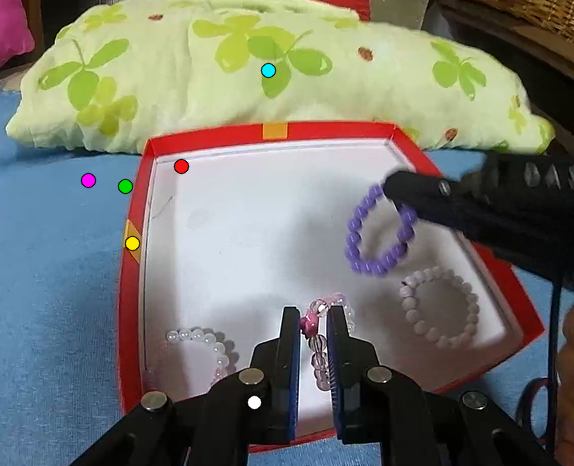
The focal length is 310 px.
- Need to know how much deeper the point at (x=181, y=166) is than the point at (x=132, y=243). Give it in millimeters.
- About 90 mm
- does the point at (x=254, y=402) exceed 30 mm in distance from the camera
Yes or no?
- Yes
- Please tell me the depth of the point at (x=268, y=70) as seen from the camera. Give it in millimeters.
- About 287 mm
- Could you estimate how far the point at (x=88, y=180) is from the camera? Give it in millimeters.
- About 273 mm
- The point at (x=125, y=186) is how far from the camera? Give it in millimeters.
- About 269 mm
